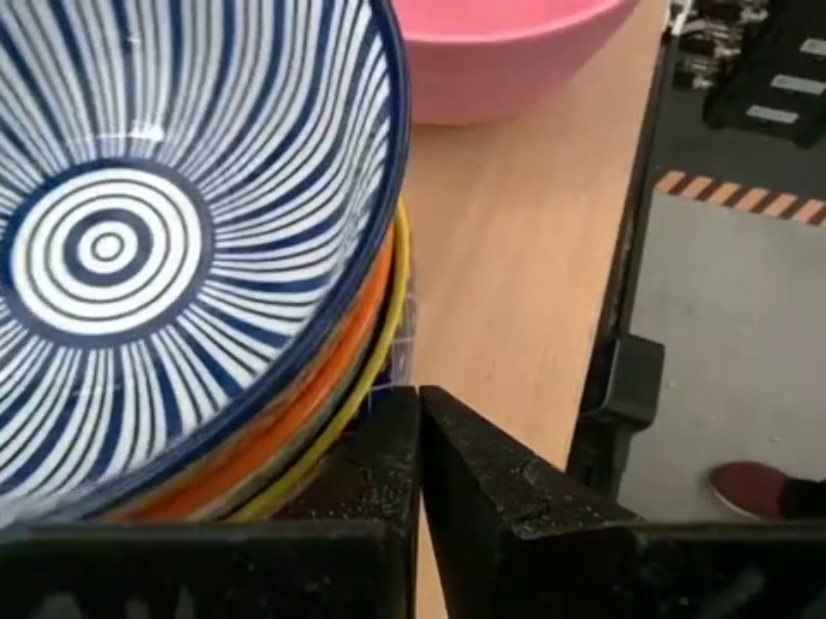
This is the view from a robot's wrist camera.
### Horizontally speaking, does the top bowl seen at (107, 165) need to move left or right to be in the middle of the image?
Right.

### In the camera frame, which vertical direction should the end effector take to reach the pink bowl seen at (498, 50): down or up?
Up.

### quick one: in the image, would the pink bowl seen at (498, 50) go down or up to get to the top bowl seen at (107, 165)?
Down.

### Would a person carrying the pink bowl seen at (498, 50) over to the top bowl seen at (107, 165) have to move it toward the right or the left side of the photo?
Left.

